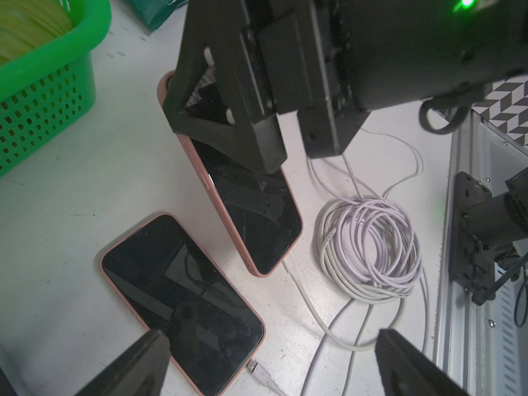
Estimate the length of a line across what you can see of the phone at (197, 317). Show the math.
True size ≈ 14.8 cm
Endpoints: (130, 234), (241, 370)
Apparent size = sqrt((241 - 130)^2 + (370 - 234)^2) = 176 px
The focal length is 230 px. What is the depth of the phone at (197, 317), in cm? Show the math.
Distance = focal length * true size / apparent size = 230 * 14.8 / 176 = 19.3 cm
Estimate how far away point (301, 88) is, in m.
0.08
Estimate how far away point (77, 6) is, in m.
0.19
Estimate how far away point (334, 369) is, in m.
0.23
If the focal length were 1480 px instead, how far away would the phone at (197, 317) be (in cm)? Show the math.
Distance = focal length * true size / apparent size = 1480 * 14.8 / 176 = 124.5 cm
